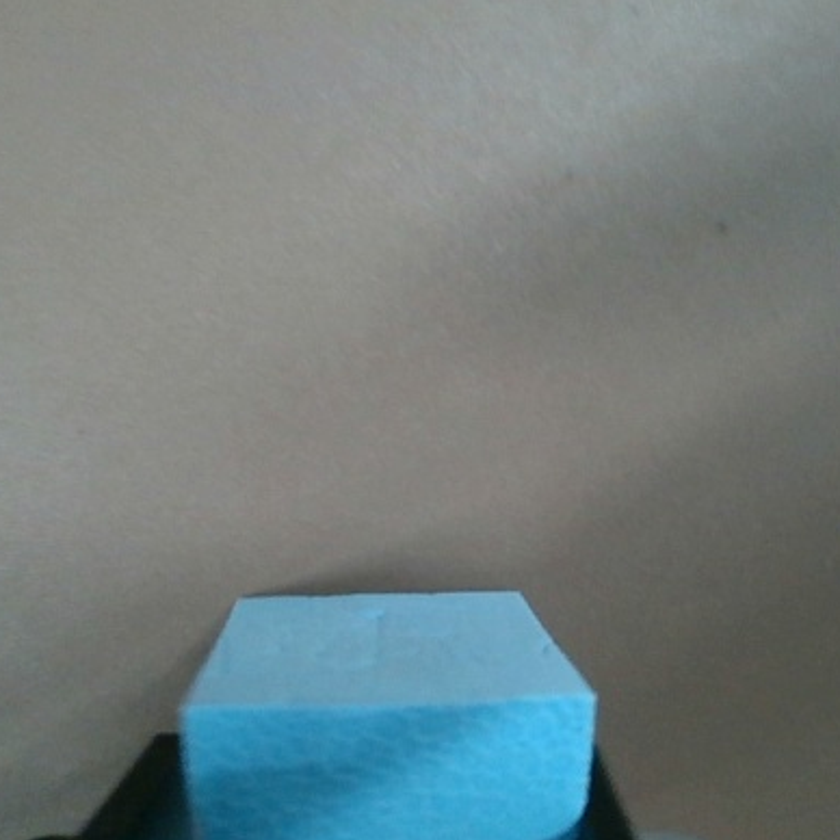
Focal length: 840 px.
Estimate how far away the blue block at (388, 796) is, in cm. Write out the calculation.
Actual size ≈ 5.8 cm
Edge pixels: (191, 796), (585, 796)
Size in the image = 585 - 191 = 394 px
Distance = focal length * actual size / size in the image = 840 * 5.8 / 394 = 12.4 cm
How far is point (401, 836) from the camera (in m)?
0.125
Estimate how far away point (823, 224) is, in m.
0.176
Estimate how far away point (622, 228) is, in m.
0.171
